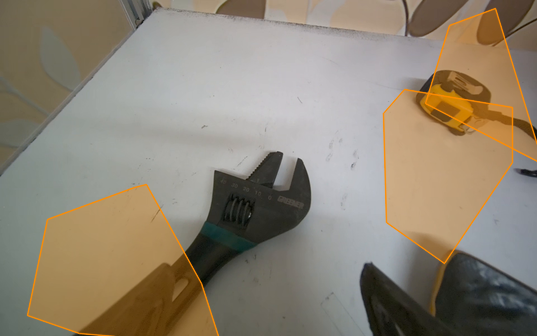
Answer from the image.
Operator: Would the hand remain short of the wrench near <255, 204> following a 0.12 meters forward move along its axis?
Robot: No
